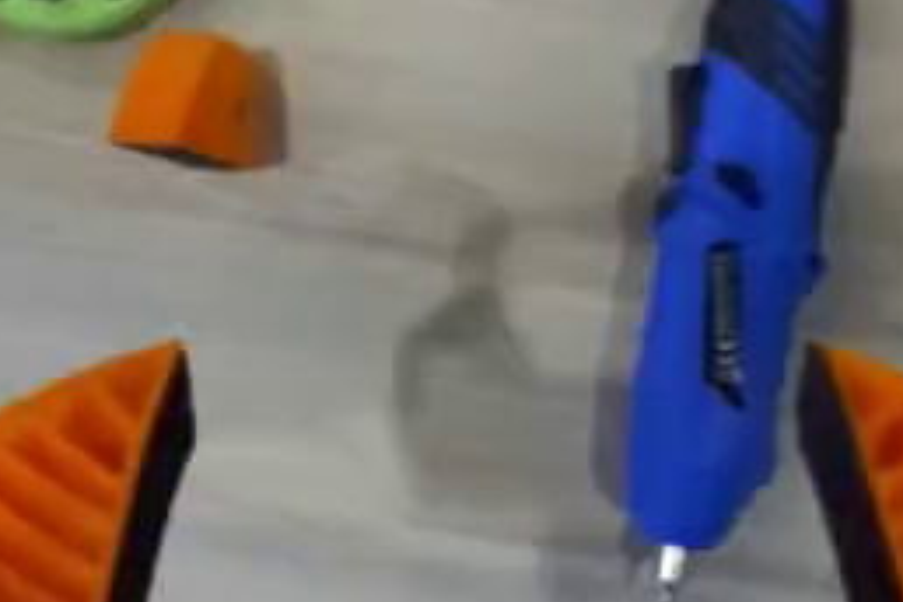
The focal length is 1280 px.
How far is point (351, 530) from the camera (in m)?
0.436
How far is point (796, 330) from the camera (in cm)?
42.6
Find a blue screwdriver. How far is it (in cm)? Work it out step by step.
Pixel: (761, 92)
Endpoints: (657, 240), (820, 260)
Apparent span = √((820 − 657)² + (260 − 240)²) = 164 px
Actual span ≈ 5.0 cm
Distance from the camera = focal length × actual span / apparent span = 1280 × 5.0 / 164 = 39.0 cm
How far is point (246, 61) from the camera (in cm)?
40.7
